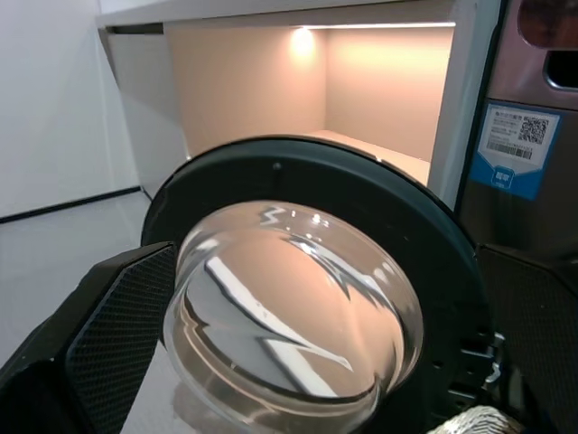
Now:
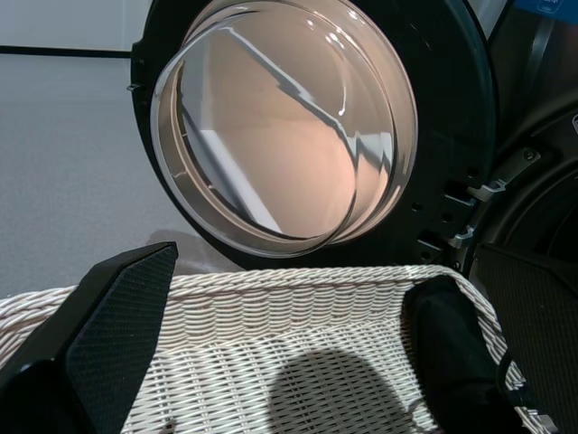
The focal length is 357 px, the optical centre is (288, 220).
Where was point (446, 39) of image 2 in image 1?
[422, 232]
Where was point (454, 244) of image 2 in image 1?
[486, 387]
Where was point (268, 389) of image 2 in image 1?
out of view
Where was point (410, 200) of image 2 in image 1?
[429, 359]
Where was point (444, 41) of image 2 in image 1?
[420, 234]
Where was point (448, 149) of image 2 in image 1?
[452, 314]
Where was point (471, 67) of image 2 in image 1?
[452, 250]
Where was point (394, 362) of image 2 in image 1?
out of view
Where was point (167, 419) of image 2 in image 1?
out of view
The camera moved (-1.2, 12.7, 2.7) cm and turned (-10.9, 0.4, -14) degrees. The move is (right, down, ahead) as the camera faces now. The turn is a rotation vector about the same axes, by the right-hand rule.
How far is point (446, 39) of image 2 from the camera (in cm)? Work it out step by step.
Same point in image 1: (422, 232)
Lens distortion: small
With the camera's turn undone = (422, 232) rotated by (10.9, -0.4, 14) degrees = (421, 196)
Shift in y = 196 - 39 = 157 px
Pixels from centre = 196 - 220 = -24 px
Depth = (focal length × move down - pixels from centre × move ahead) / shift = (357 × 12.7 - (-24) × 2.7) / 157 = (4533.9 - (-64.8)) / 157 = 4598.7 / 157 = 29.3 cm
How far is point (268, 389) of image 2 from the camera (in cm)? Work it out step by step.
Same point in image 1: out of view, so can't triangulate
Depth by eye ≈ 29.0 cm
